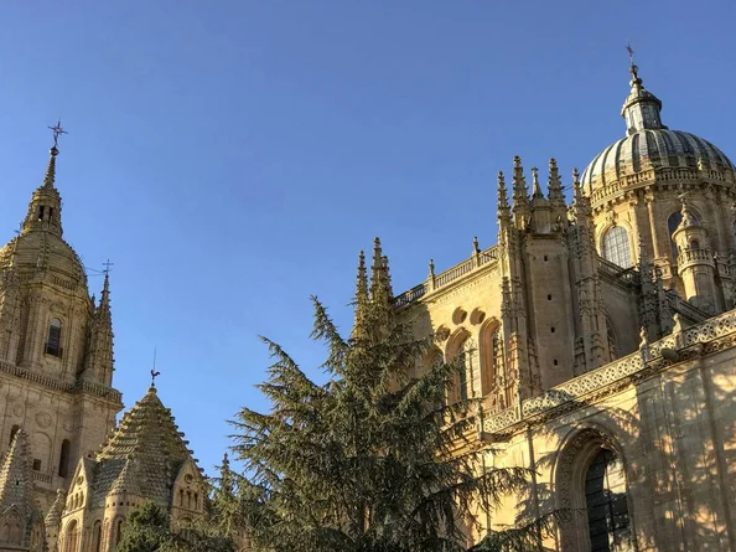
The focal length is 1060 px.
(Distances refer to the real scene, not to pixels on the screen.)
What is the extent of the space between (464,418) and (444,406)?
1555mm

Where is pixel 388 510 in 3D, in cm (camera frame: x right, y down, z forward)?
(45, 517, 2343)

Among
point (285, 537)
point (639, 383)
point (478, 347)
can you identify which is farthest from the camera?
point (478, 347)

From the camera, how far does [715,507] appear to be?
84.6 ft

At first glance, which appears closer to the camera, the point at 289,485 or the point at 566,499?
the point at 289,485

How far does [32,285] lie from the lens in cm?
6685

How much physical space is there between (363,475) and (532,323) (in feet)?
52.2

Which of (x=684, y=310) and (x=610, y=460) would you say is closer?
(x=610, y=460)

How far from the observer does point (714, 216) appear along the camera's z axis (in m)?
57.1

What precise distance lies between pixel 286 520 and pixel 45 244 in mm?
49530

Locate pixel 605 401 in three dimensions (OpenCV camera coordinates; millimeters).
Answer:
(6587, 3474, 29474)

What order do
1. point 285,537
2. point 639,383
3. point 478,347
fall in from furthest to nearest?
point 478,347
point 639,383
point 285,537

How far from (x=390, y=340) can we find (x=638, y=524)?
8.05m

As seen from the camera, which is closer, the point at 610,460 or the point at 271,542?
the point at 271,542

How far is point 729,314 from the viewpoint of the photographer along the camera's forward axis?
27.1m

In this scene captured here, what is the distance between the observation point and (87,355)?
225 ft

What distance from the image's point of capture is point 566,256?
3995 cm

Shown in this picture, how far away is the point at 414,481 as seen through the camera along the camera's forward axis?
78.5 feet

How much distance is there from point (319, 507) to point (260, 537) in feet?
5.12

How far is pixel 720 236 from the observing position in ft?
187

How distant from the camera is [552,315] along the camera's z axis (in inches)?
1526

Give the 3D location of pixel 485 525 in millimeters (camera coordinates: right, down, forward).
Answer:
(3485, 7413, 31593)

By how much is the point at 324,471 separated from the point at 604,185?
38.4 metres
